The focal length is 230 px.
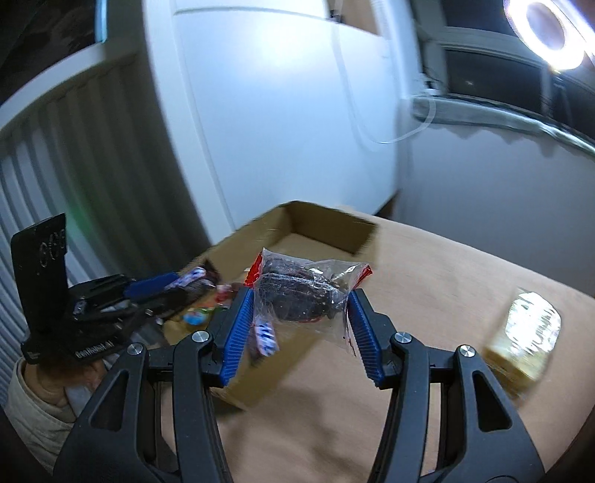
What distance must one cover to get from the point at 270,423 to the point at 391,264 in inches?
9.65

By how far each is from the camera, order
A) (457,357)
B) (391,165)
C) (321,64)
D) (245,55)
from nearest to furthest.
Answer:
(457,357)
(245,55)
(321,64)
(391,165)

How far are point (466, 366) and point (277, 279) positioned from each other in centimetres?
9.4

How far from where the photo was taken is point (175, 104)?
199 millimetres

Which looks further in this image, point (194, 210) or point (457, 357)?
point (194, 210)

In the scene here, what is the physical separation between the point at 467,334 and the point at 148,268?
0.492 meters

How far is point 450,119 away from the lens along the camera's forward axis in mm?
497

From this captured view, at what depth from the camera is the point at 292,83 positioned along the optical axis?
310mm

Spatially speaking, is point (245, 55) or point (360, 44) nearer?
point (245, 55)

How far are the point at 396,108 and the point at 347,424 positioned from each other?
75.2cm

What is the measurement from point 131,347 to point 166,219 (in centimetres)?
34.1

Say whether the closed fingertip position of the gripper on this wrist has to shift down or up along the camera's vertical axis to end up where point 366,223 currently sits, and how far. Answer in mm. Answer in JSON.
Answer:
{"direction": "up", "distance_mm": 52}

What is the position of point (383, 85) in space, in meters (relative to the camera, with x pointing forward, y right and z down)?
(0.500, 0.232, -0.409)

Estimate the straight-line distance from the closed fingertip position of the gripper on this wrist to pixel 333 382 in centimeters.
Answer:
12.0

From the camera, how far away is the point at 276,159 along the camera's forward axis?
1.118ft

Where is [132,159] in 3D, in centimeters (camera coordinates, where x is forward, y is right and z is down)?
(27.9, -26.1, -11.9)

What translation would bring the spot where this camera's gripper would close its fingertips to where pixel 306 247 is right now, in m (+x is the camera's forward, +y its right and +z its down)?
(0.225, 0.012, -0.017)

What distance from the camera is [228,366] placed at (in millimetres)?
72

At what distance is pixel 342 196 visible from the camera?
19.89 inches

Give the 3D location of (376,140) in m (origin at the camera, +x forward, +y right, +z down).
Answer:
(0.544, 0.204, -0.249)

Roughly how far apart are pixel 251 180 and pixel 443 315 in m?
0.308

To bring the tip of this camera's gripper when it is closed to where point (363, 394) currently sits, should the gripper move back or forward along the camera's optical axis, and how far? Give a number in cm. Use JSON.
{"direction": "forward", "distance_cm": 3.7}

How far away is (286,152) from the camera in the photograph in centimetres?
35.2

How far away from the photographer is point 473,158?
1.653 ft

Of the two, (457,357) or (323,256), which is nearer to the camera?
(457,357)

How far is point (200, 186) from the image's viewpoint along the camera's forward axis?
257mm

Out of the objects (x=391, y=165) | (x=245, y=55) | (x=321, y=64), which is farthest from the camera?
(x=391, y=165)
